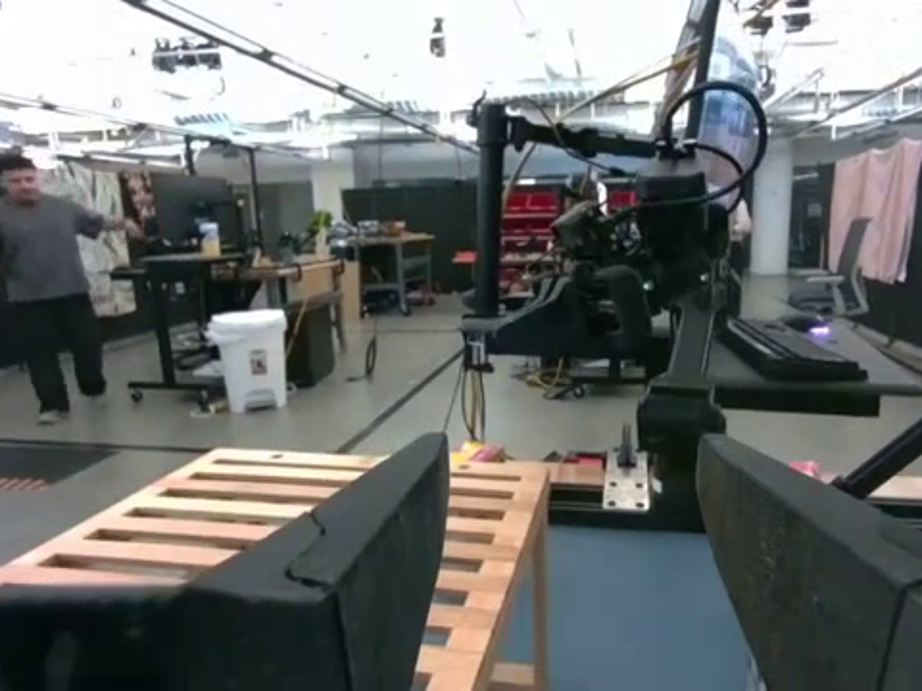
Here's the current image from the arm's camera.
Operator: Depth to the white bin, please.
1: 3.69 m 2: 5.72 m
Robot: 1: 3.69 m
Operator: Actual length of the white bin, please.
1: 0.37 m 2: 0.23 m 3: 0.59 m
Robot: 3: 0.59 m
